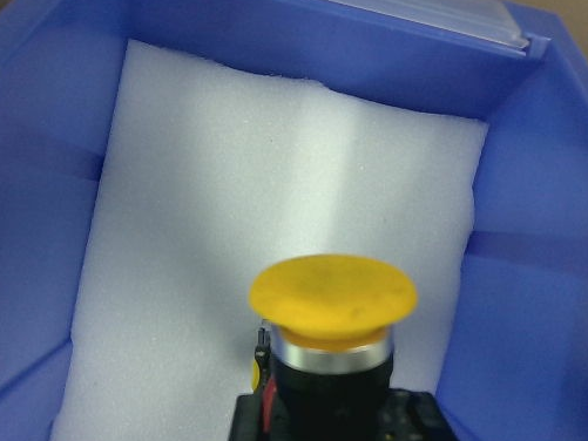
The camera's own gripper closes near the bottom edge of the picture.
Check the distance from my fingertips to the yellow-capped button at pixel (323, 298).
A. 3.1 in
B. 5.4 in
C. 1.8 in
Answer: C. 1.8 in
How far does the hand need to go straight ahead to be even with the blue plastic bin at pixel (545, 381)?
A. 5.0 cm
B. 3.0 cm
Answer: B. 3.0 cm
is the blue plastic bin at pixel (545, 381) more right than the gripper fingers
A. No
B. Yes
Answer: B. Yes
